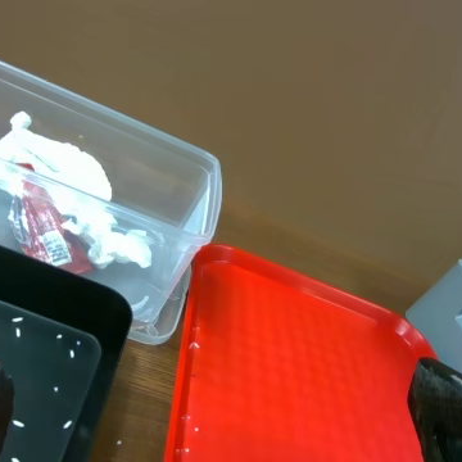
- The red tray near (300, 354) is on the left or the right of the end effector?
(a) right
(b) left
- (a) right
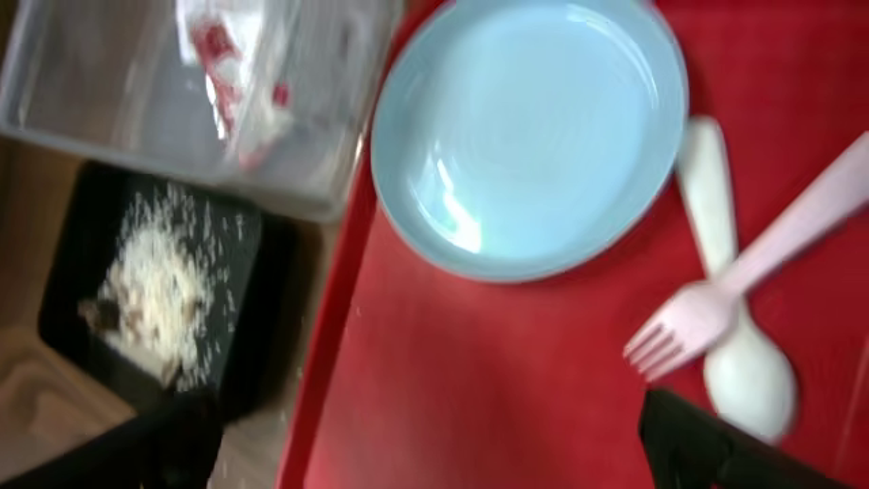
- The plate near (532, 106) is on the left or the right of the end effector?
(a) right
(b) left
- (a) right
